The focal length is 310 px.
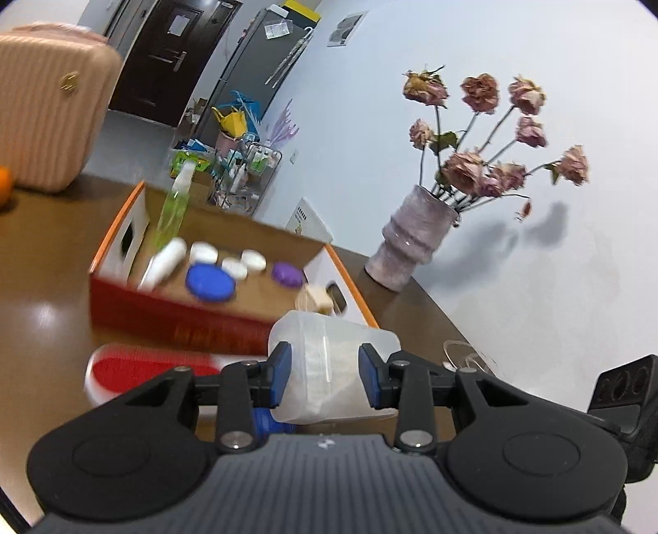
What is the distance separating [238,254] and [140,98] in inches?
178.65

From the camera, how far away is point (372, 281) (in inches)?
28.08

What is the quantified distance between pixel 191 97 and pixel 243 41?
77.29 inches

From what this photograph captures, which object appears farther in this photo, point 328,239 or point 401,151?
point 328,239

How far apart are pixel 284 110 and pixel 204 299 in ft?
7.675

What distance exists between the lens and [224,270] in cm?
40.7

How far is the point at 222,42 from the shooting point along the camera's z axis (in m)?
3.274

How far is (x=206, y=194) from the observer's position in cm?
197.9

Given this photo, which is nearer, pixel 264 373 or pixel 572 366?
pixel 264 373

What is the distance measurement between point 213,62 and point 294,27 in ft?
6.363

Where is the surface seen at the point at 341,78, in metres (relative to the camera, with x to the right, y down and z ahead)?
(0.084, -1.210, 1.623)

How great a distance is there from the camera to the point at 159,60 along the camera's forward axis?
10.029 feet

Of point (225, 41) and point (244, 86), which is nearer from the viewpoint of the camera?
point (244, 86)

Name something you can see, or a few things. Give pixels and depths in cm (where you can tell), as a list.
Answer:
- brown wooden table (49, 296)
- green spray bottle (175, 205): 36.4 cm

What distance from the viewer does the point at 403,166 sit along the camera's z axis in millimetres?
1074

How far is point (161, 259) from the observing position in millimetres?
334

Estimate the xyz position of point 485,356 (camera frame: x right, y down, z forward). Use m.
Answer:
(0.395, 0.207, 0.678)

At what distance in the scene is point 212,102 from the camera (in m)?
2.442
